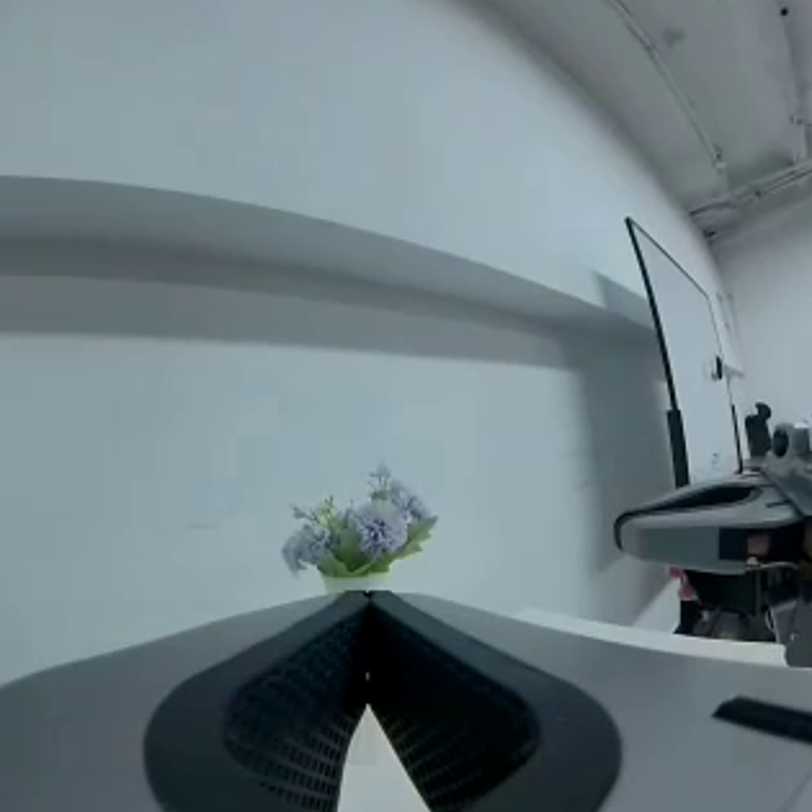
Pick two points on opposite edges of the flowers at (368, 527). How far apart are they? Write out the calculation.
True span ≈ 16.6 cm
Edge pixels: (290, 566), (422, 501)
Apparent span = sqrt((422 - 290)^2 + (566 - 501)^2) = 147 px
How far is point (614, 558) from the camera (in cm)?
121.1
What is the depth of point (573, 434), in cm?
116.3
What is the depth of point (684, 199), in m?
3.041
